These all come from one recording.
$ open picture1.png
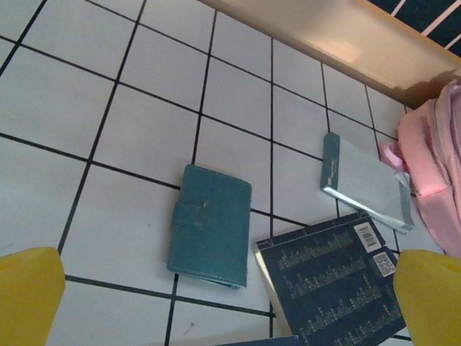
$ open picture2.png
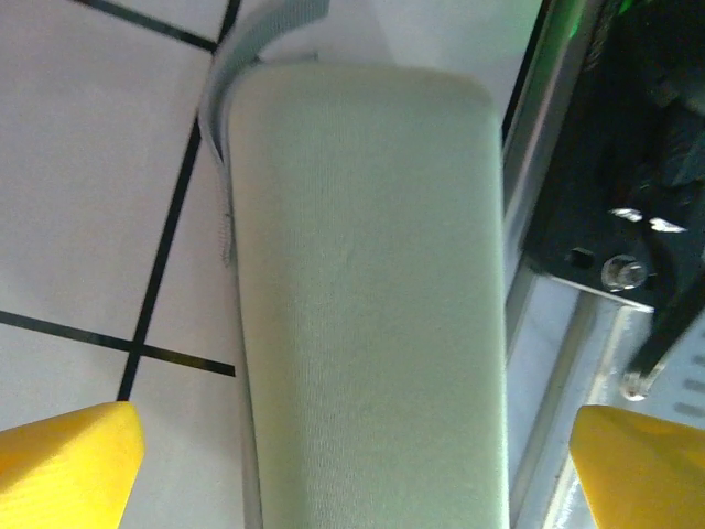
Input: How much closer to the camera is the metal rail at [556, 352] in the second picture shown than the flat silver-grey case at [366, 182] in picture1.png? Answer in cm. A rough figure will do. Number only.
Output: 30
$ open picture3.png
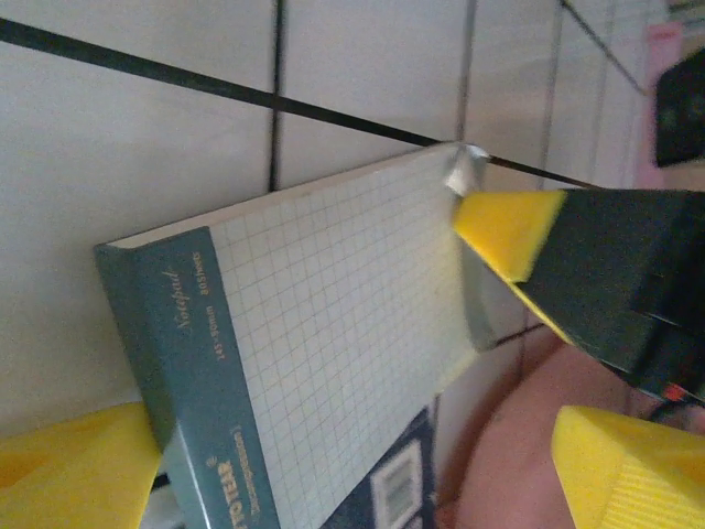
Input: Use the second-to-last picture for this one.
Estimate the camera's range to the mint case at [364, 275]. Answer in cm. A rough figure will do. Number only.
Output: 11
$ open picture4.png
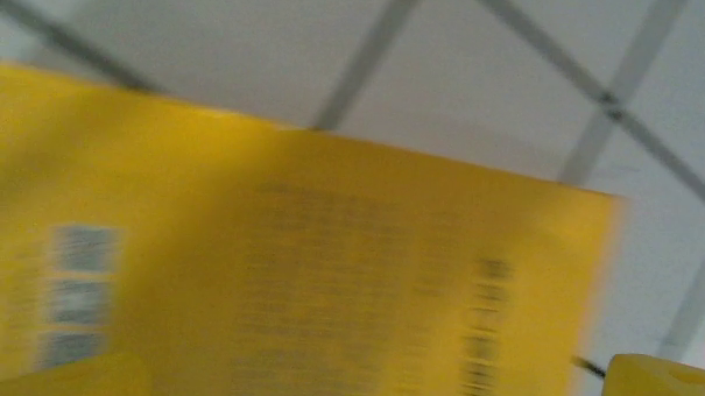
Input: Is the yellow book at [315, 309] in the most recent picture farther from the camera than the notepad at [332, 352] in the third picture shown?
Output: yes
